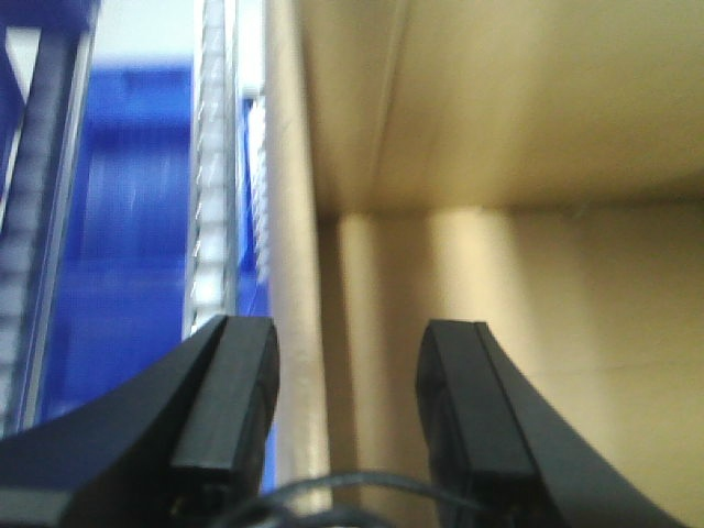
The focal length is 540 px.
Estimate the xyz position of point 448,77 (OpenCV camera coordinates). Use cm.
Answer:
(5.2, -7.8, 26.5)

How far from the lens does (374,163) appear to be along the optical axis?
0.320 metres

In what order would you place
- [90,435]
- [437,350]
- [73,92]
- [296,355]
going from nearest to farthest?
[90,435], [437,350], [296,355], [73,92]

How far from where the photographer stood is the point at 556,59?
26.3 centimetres

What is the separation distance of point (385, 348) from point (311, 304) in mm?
211

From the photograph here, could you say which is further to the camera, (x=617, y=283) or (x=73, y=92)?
(x=73, y=92)

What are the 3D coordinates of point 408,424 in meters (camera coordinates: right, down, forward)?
(0.041, 0.112, 0.328)

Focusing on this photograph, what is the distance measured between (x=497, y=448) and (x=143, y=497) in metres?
0.049

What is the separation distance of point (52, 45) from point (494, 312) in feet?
1.607

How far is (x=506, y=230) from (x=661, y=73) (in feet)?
0.467

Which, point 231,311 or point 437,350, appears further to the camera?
point 231,311

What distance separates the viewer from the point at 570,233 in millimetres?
391

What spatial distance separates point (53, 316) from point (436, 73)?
14.32 inches

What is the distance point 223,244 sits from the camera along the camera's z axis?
43.5 cm

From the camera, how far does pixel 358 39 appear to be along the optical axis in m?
0.235

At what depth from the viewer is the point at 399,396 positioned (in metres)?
0.333

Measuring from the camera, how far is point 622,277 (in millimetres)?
378

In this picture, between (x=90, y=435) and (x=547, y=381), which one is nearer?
(x=90, y=435)

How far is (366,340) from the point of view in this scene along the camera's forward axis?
345 mm

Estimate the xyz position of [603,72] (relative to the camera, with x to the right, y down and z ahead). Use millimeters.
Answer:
(131, -82, 273)

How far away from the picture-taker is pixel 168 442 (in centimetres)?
8.1

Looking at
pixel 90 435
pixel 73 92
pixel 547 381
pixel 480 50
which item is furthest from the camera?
pixel 73 92

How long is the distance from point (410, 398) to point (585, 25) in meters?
0.224
